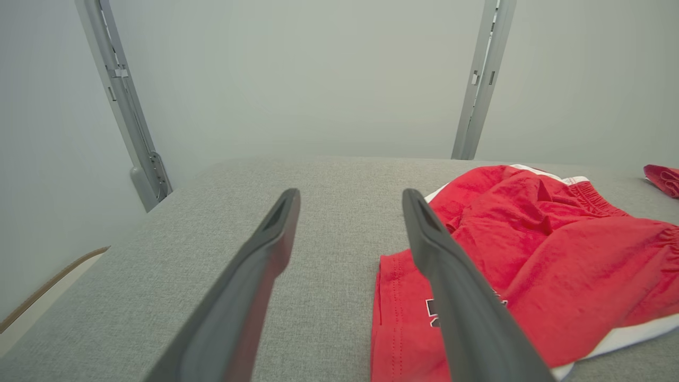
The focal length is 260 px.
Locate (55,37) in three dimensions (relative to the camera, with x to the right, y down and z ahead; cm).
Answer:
(-57.5, -29.4, 48.5)

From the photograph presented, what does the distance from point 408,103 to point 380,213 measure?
0.501 metres

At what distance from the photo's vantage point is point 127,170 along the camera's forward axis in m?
0.692

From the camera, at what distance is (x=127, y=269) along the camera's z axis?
266mm

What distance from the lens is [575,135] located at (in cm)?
75.0

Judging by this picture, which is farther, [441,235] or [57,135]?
[57,135]

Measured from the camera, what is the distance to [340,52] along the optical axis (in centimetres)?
67.6

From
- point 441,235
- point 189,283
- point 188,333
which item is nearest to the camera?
point 188,333

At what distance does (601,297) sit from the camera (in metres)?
0.190

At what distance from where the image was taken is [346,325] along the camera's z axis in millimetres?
210

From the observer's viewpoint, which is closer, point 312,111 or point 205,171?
point 205,171

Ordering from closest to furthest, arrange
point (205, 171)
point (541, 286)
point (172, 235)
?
point (541, 286) → point (172, 235) → point (205, 171)

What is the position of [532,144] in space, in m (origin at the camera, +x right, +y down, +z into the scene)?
(0.591, -0.115, 0.771)

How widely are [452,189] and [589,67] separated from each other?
2.292 feet

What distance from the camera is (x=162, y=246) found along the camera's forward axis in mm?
293

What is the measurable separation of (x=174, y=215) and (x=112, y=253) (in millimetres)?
79

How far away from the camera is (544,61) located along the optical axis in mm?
661

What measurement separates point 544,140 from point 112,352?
1.019 metres

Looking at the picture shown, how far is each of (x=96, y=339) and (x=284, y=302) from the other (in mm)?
157

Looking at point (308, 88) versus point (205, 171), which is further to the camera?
point (308, 88)

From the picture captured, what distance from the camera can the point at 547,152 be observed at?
78.2 cm

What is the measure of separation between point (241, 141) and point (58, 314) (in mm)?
638

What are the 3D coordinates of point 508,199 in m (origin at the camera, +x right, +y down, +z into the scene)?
(0.187, 0.019, 0.281)
